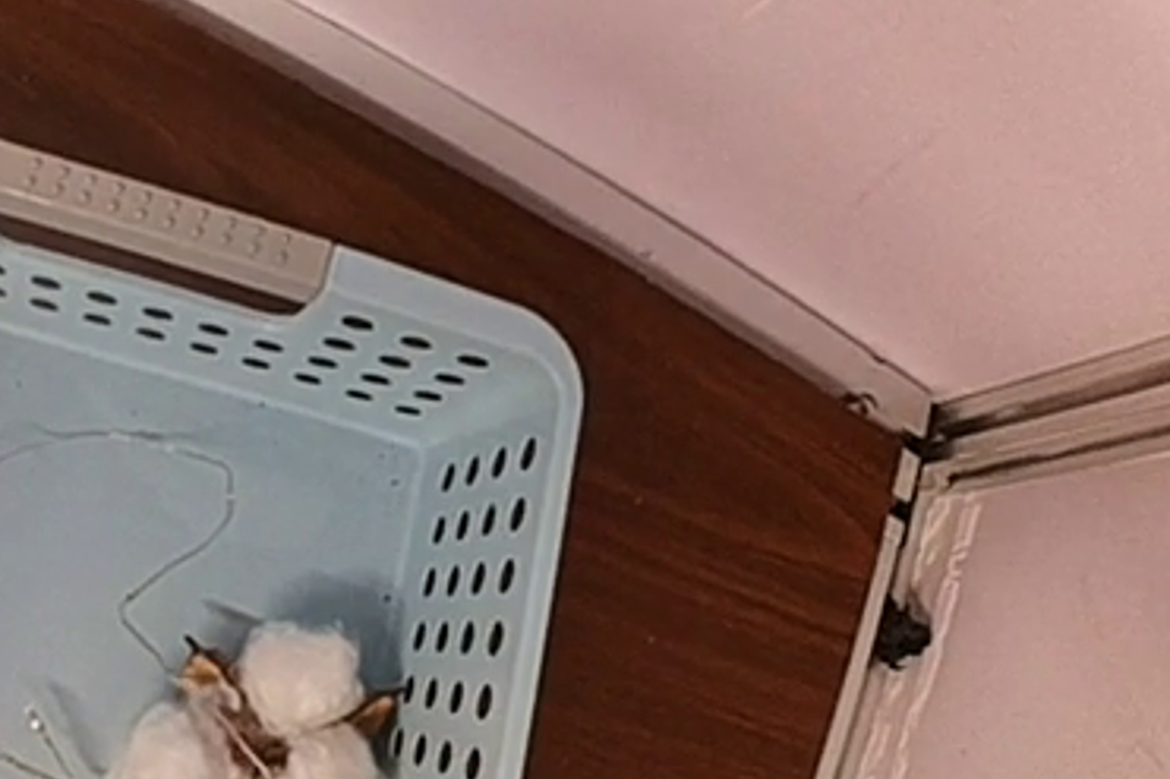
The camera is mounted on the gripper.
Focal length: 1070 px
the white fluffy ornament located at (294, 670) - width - 3 cm
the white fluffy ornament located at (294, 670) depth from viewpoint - 27 cm
